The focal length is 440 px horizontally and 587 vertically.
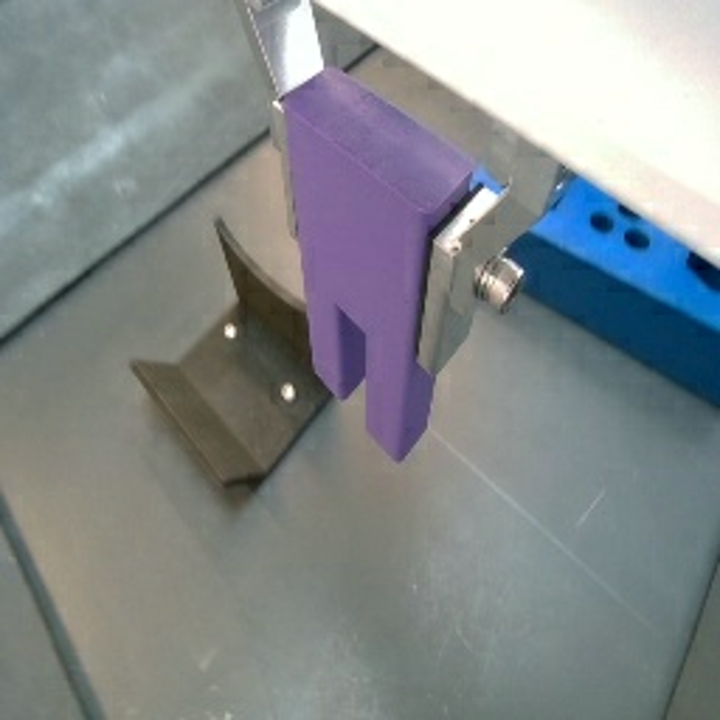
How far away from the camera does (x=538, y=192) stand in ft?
0.296

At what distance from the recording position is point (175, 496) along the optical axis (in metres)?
0.324

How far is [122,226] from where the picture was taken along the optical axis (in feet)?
1.511

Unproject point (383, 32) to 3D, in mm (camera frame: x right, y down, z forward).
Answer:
(7, -51, 91)

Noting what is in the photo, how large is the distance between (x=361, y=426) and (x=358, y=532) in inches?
2.49

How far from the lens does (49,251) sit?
1.414 ft

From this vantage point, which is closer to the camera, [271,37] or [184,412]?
[271,37]

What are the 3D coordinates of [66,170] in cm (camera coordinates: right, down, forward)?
(-29.0, -14.5, 44.1)

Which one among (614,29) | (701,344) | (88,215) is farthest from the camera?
(88,215)

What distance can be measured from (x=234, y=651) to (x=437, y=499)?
150 mm

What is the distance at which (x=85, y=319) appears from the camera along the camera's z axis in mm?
418

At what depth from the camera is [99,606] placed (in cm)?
29.1

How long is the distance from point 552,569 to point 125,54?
546 mm

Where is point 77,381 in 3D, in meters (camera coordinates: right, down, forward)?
(-0.241, 0.014, 0.383)

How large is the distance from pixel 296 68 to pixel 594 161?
0.086 metres

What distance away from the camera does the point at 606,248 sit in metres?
0.329

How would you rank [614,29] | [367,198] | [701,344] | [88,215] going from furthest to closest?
[88,215]
[701,344]
[367,198]
[614,29]

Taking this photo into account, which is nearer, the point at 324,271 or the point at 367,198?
the point at 367,198

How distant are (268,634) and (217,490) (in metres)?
0.088

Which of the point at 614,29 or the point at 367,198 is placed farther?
the point at 367,198

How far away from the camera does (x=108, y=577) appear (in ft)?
0.981

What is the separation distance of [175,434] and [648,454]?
0.351 m

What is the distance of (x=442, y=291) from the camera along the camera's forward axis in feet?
0.372
